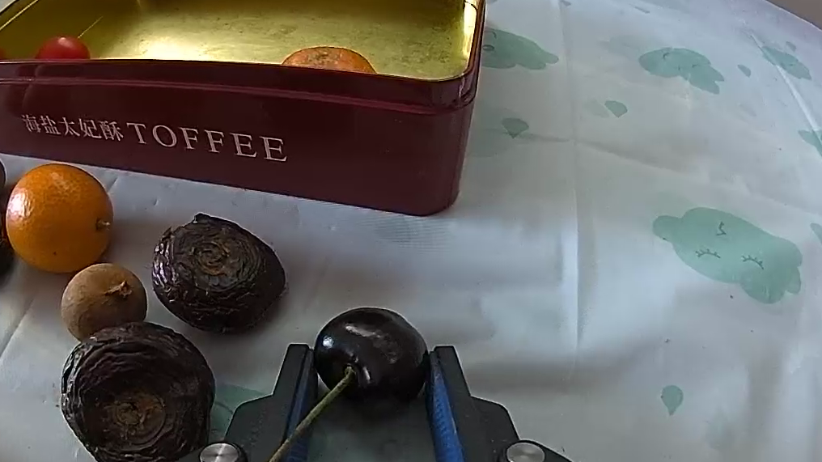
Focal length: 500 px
Left/right direction to push the red toffee tin at (228, 137) to the dark cherry: right.
Considering only the image's vertical axis, the way the dark cherry lies from the red toffee tin at (228, 137) is down.
